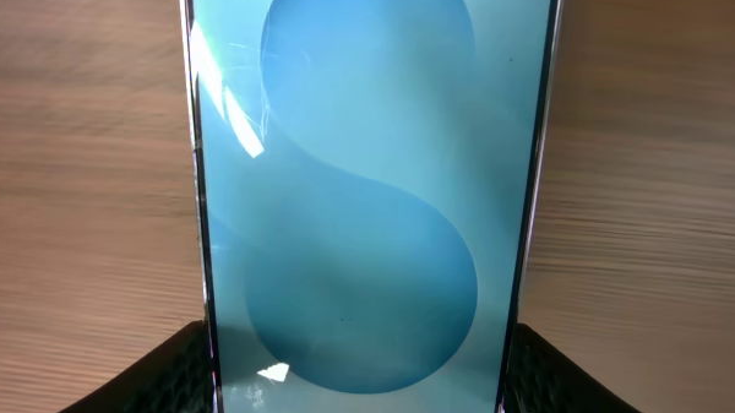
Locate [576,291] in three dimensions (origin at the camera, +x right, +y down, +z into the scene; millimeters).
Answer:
(74, 30, 142)

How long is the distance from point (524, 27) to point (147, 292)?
0.454 feet

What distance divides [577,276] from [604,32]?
0.08 m

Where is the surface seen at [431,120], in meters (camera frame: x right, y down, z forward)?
(0.012, -0.016, 0.074)

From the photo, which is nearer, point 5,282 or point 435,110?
point 435,110

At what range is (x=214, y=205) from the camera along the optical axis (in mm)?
79

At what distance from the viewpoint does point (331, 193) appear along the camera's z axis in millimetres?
78

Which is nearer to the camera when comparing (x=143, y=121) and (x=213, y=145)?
(x=213, y=145)

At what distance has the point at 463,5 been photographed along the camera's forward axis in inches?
2.76

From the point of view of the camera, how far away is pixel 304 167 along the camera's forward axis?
0.252 ft

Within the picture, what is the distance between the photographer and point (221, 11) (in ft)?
0.23

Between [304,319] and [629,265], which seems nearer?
[304,319]

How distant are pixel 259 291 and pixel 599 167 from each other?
0.368 ft

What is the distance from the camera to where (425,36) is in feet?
0.23

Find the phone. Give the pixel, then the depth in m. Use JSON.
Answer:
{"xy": [359, 204], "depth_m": 0.078}

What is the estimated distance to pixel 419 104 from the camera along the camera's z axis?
0.07 m

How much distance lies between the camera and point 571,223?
0.13 metres
